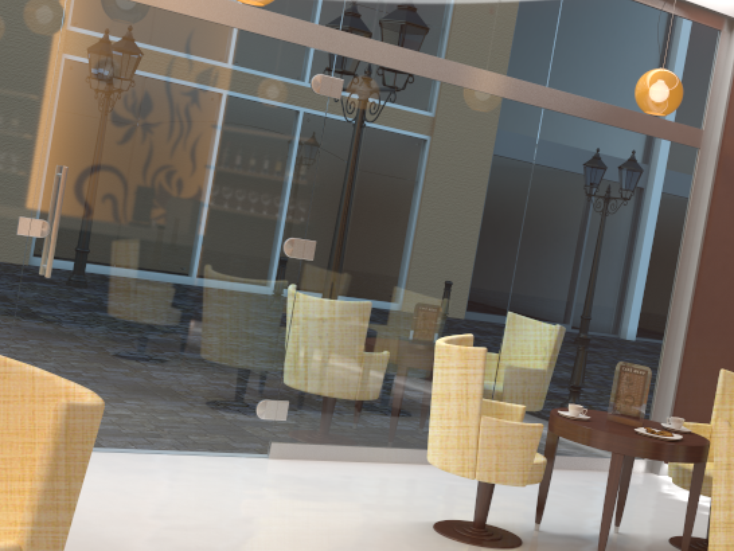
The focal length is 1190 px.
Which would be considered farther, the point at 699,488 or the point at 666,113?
the point at 666,113

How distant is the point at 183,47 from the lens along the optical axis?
6745 millimetres

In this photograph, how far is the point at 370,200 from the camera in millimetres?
7485

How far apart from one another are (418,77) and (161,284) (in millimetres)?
2101

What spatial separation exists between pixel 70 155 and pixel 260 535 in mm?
2332

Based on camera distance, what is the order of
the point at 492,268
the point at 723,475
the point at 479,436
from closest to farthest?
the point at 723,475
the point at 479,436
the point at 492,268

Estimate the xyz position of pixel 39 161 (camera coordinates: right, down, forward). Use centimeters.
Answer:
(-173, -60, 643)

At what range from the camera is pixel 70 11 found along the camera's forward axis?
641 centimetres

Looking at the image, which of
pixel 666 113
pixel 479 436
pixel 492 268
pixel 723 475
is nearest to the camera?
pixel 723 475

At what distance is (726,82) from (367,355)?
357 centimetres

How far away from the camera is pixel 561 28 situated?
807 cm

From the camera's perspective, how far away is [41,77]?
637 centimetres

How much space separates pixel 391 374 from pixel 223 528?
2307 mm

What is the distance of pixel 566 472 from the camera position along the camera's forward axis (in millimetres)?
8499

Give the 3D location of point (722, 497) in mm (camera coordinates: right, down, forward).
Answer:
(1350, 845, 4466)

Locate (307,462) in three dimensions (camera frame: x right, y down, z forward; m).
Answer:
(-0.37, 1.16, 7.40)

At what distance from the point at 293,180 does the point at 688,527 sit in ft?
9.92

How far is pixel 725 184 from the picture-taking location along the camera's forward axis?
8.79m

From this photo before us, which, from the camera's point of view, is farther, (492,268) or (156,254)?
(492,268)

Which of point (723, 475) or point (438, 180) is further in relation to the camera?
point (438, 180)

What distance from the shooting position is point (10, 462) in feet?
10.8

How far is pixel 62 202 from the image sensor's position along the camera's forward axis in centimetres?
646

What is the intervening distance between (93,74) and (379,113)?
1811mm
